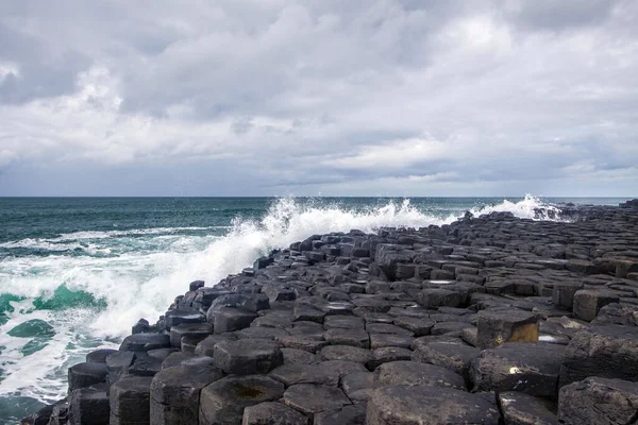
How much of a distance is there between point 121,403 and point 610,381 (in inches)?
138

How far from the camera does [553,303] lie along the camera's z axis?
5.79 meters

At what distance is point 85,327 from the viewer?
10.3m

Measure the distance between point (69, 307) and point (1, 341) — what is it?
2.93m

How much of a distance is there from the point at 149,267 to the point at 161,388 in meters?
14.0

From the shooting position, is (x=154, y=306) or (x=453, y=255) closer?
(x=453, y=255)

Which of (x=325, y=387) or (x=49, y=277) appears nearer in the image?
(x=325, y=387)

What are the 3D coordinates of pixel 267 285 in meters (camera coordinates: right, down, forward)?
(-0.80, 1.13, 7.42)

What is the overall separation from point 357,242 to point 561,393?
9390mm

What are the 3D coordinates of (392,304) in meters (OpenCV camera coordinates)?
(0.96, 1.19, 6.17)

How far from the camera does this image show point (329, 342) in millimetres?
4586

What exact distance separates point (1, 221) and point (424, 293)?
151ft

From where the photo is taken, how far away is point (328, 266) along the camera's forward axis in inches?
391

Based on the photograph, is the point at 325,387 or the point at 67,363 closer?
the point at 325,387

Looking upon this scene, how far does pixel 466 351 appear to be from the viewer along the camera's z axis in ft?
11.5

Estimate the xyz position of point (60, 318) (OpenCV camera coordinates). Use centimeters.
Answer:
(-606, 247, 1116)

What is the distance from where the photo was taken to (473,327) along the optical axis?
184 inches

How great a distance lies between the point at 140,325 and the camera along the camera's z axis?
721 cm

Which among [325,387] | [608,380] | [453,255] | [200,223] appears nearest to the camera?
[608,380]

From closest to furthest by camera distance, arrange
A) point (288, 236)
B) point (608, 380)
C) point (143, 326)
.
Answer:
point (608, 380) < point (143, 326) < point (288, 236)

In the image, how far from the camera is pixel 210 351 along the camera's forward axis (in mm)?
4449

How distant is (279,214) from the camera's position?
2806cm

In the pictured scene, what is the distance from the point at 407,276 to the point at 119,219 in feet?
140
